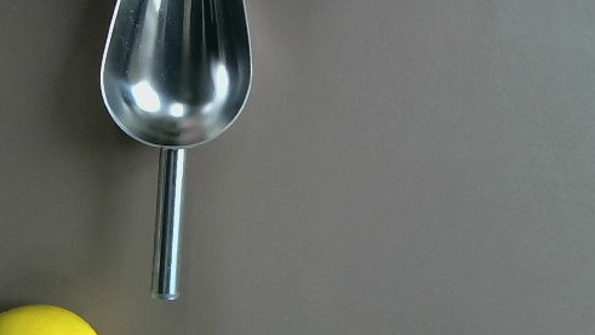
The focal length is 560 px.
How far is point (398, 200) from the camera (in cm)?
39.5
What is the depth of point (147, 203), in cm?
40.6
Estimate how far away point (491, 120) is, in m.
0.388
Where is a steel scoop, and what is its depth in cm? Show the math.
Position in the image: (177, 57)
Opposite edges: (112, 117), (235, 117)
Apparent size = 235 − 112 = 123 px
True size ≈ 7.8 cm
Distance from the camera = focal length × true size ÷ apparent size = 560 × 7.8 ÷ 123 = 35.5 cm
